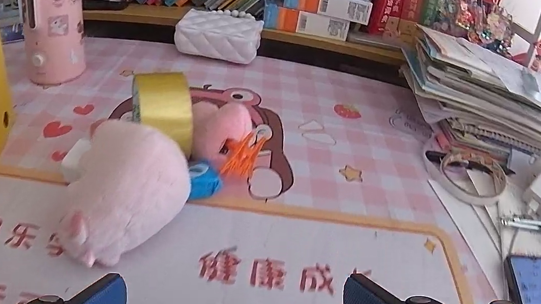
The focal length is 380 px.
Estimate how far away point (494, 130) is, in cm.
40.9
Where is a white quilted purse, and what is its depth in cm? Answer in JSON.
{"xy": [217, 35], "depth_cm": 51.5}
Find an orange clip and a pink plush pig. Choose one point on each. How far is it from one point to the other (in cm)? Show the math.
Orange clip: pixel (241, 156), depth ~ 32.6 cm
Pink plush pig: pixel (128, 188), depth ~ 23.7 cm
Difference across the image ~ 7.8 cm
Depth difference = 32.6 - 23.7 = 8.9 cm
Total distance = sqrt(difference across the image**2 + depth difference**2) = sqrt(7.8**2 + 8.9**2) = 11.8 cm
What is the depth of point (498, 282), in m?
0.283
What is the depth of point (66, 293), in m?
0.240
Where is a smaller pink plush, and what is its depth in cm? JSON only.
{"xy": [223, 128], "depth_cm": 32.4}
